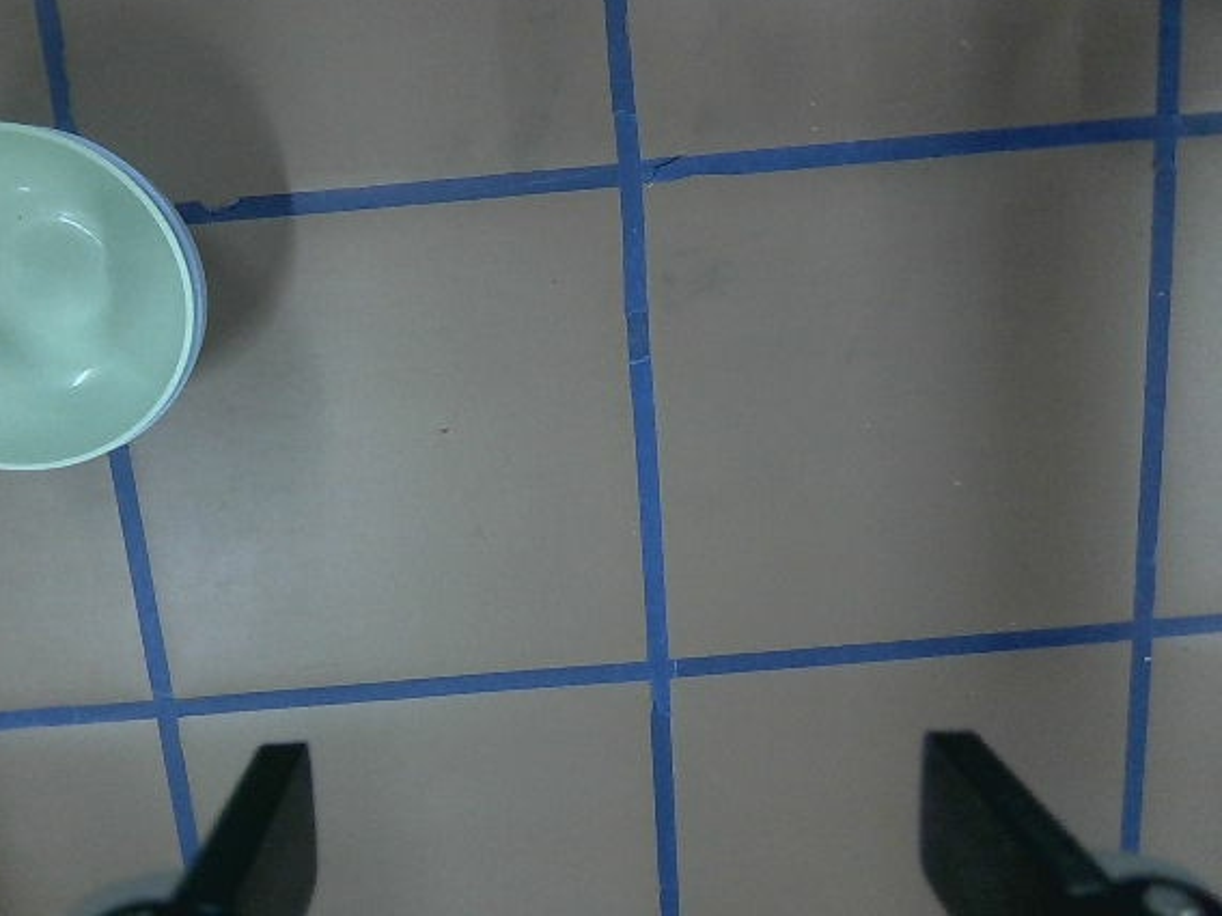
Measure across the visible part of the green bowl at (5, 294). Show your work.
Physical size ≈ 13.6 cm
Edges: (24, 126), (24, 470)
Apparent size = 470 − 126 = 344 px
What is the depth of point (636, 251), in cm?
45.0
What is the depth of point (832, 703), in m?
0.498
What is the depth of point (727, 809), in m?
0.510
